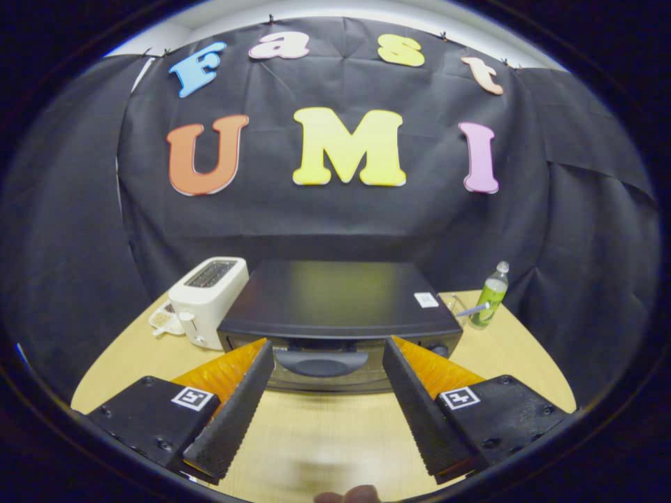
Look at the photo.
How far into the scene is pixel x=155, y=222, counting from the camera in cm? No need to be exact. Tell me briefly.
Around 60 cm.
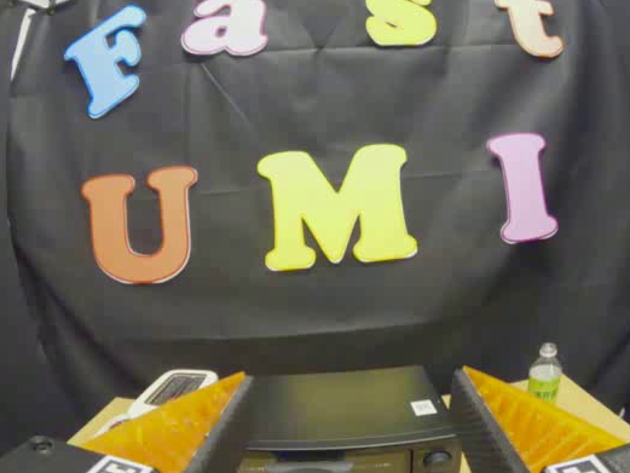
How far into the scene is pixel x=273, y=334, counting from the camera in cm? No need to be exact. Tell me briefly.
Around 88 cm.
